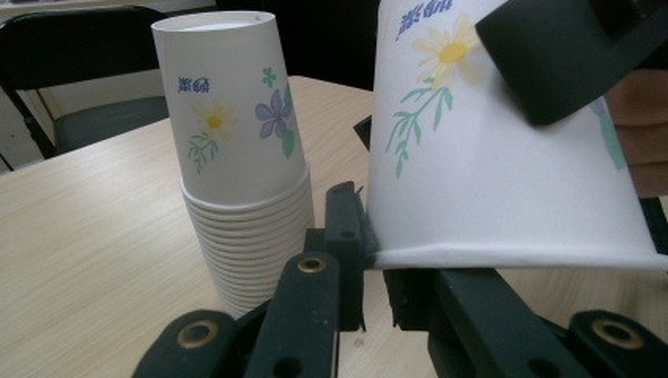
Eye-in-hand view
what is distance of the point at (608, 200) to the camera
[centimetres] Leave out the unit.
7.0
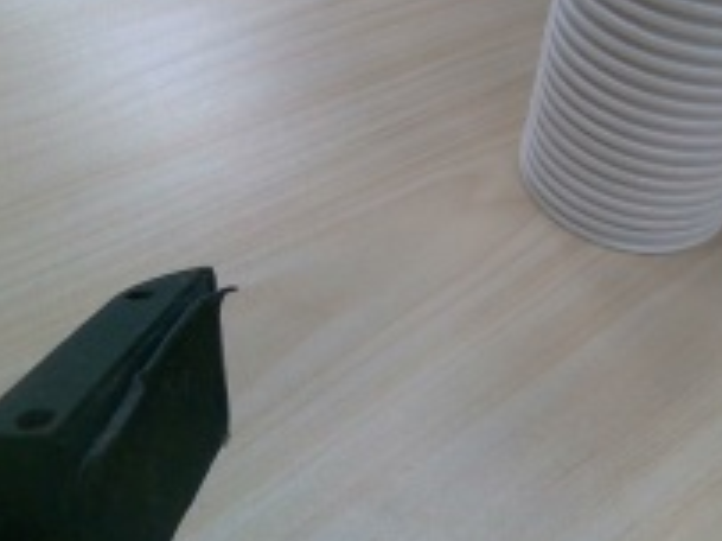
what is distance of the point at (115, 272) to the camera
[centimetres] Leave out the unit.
22.6
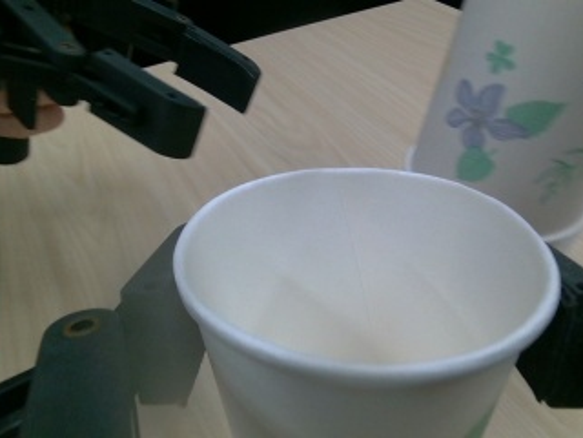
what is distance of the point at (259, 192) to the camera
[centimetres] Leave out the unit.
9.0
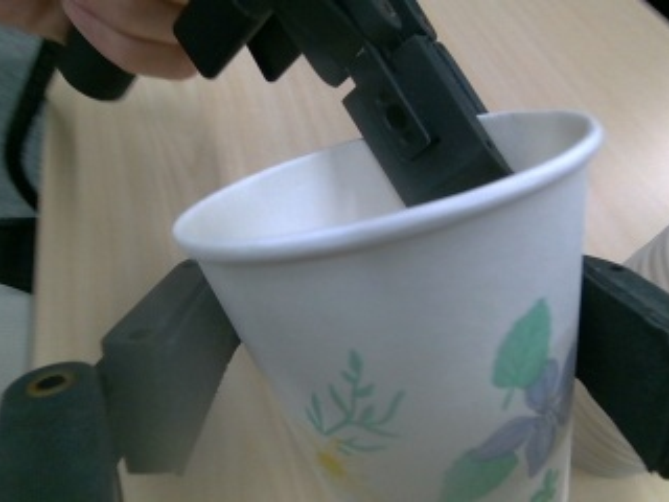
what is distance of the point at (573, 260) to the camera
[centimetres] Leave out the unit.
6.3
